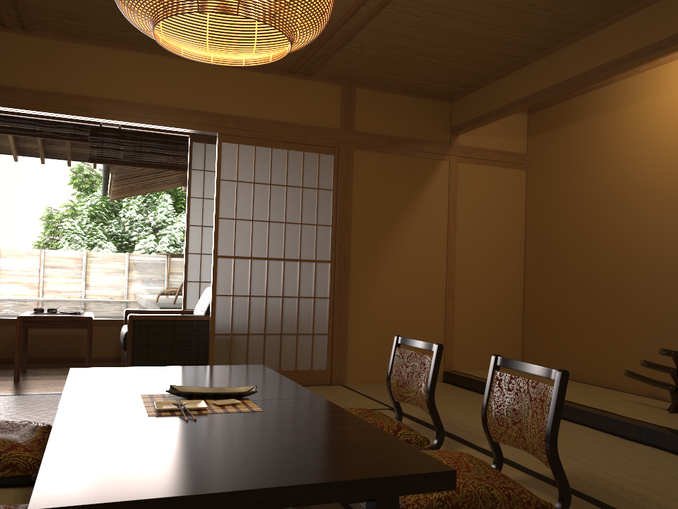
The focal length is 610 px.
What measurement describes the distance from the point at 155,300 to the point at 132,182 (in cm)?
185

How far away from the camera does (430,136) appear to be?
5.35 meters

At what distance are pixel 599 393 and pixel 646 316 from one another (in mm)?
649

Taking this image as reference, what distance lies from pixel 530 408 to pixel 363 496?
109 centimetres

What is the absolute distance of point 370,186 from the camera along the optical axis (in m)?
5.12

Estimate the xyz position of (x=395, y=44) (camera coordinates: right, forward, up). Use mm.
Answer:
(393, 4275, 1461)

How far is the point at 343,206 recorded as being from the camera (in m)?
5.01

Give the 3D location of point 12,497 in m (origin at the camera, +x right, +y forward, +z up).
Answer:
(-1.20, 2.22, -0.89)

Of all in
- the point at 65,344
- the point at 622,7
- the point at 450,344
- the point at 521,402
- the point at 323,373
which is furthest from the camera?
the point at 65,344

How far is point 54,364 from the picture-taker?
18.3ft

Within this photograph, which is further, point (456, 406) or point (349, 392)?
point (349, 392)

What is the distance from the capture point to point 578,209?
5.06m

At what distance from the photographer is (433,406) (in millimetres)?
2979

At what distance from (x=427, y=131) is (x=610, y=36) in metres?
1.83

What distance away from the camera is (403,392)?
3.29m

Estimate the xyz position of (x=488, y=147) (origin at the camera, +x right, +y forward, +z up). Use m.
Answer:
(1.36, 5.56, 0.97)

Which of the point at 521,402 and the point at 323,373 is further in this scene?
the point at 323,373

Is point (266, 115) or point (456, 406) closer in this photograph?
point (456, 406)

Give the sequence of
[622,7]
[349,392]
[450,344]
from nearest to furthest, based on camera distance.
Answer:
1. [622,7]
2. [349,392]
3. [450,344]

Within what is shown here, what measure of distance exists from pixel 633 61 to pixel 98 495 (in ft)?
11.7

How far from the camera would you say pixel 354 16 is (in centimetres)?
385

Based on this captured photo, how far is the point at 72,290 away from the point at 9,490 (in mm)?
9813

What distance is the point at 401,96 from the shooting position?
5254 mm
